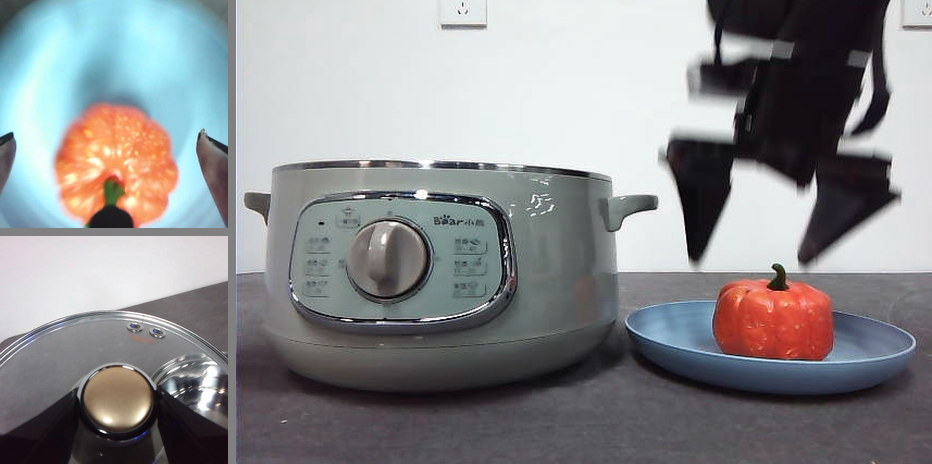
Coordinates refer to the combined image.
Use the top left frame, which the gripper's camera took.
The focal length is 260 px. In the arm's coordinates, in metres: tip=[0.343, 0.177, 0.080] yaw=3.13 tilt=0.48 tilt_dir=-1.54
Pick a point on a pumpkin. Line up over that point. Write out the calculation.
Pumpkin: at (117, 165)
Where the gripper would land: (107, 137)
Error right in the picture ≈ 0.006 m
Error up in the picture ≈ -0.016 m
Picture right, in the arm's axes = (cos(yaw), sin(yaw)) = (cos(3.13), sin(3.13)) = (-1.000, 0.012)
Picture up, in the arm's axes = (-sin(yaw), cos(yaw)) = (-0.012, -1.000)
Move = error right × picture right + error up × picture up = 0.006 × (-1.000, 0.012) + (-0.016) × (-0.012, -1.000) = (-0.006, 0.016) m
New position = tip + move = (0.343, 0.177) + (-0.006, 0.016) = (0.337, 0.193) m
Distance to move = √((-0.006)² + 0.016²) = 0.017 m
Already lined up (within 0.02 m)? 0.017 < 0.02, so yes
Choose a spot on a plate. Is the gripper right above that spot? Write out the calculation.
Plate: at (115, 38)
Where the gripper would land: (107, 137)
Error right in the picture ≈ 0.004 m
Error up in the picture ≈ 0.072 m
Picture right, in the arm's axes = (cos(yaw), sin(yaw)) = (cos(3.13), sin(3.13)) = (-1.000, 0.012)
Picture up, in the arm's axes = (-sin(yaw), cos(yaw)) = (-0.012, -1.000)
Move = error right × picture right + error up × picture up = 0.004 × (-1.000, 0.012) + 0.072 × (-0.012, -1.000) = (-0.005, -0.072) m
New position = tip + move = (0.343, 0.177) + (-0.005, -0.072) = (0.338, 0.105) m
Distance to move = √((-0.005)² + (-0.072)²) = 0.072 m
Lined up (within 0.02 m)? 0.072 ≥ 0.02, so no
